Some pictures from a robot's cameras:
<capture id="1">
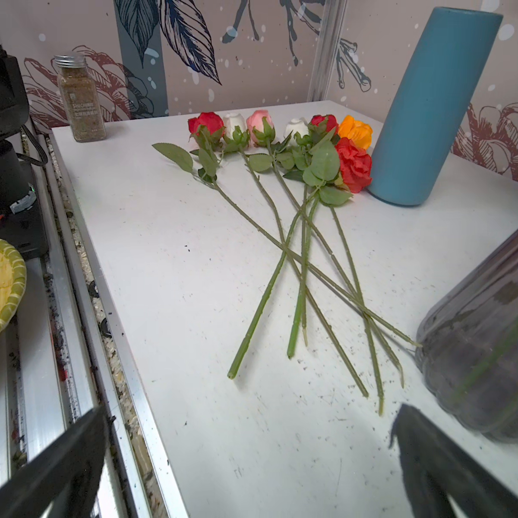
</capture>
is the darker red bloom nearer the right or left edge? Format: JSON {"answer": "right"}
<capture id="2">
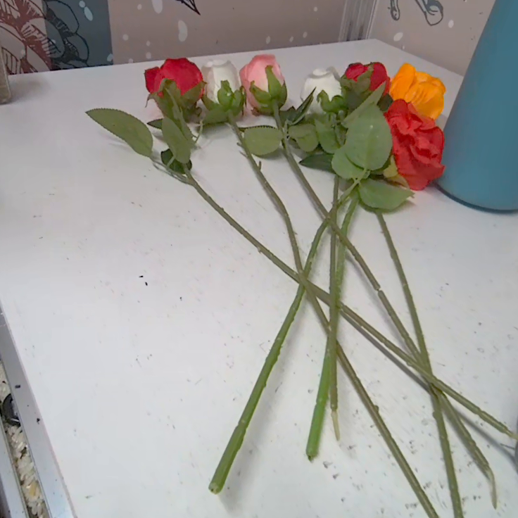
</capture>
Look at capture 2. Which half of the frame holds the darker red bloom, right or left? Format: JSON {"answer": "right"}
